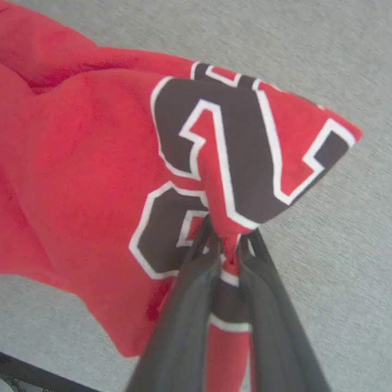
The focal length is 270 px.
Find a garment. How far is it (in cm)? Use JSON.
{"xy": [87, 163], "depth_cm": 12.2}
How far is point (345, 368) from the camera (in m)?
0.21
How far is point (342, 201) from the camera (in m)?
0.20
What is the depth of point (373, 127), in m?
0.21
